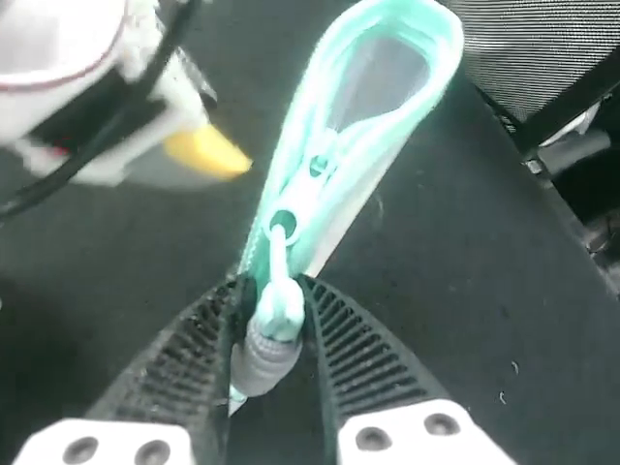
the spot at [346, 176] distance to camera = 13.0cm
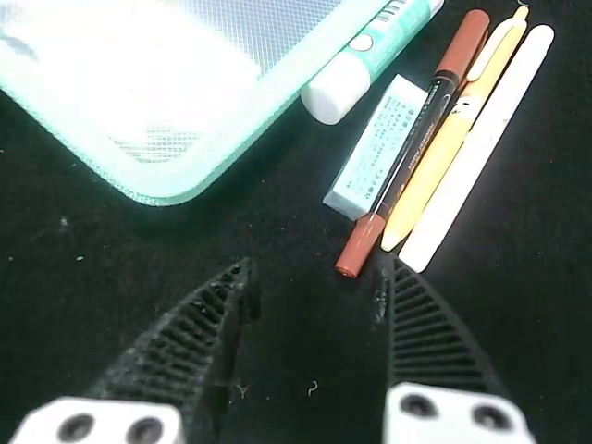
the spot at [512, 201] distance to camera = 18.6cm
